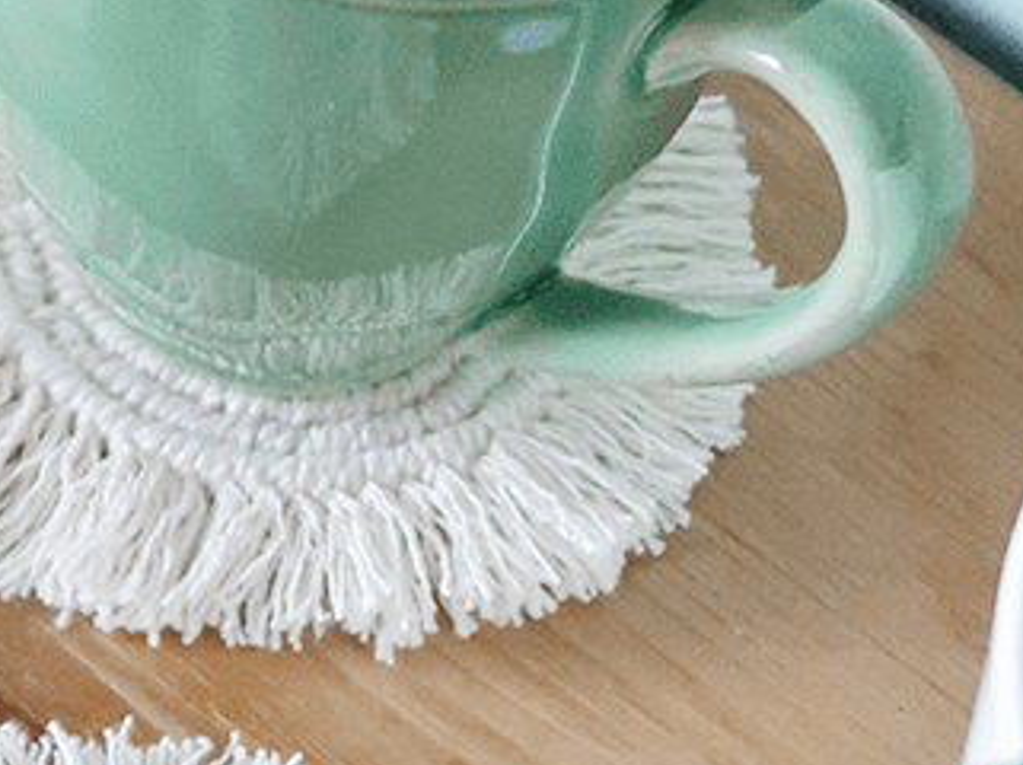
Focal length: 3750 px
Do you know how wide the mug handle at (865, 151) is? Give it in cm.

3.6 centimetres.

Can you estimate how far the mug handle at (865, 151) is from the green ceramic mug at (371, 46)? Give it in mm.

56 millimetres.

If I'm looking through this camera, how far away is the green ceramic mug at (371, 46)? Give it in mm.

370 millimetres.

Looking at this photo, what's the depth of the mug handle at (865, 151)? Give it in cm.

38.7 centimetres.

